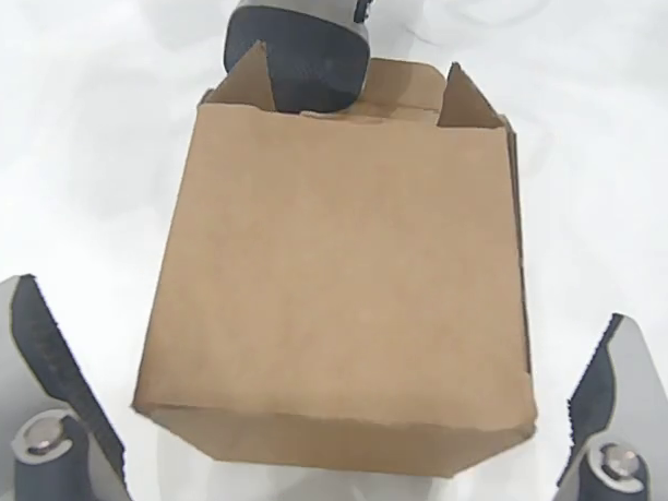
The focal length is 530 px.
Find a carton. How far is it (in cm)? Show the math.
Pixel: (340, 274)
Endpoints: (165, 249), (523, 277)
Apparent span = √((523 − 165)² + (277 − 249)²) = 359 px
Real span ≈ 7.9 cm
Distance = focal length × real span / apparent span = 530 × 7.9 / 359 = 11.7 cm
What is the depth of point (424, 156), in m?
0.127
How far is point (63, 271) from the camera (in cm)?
20.1
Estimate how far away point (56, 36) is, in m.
0.255
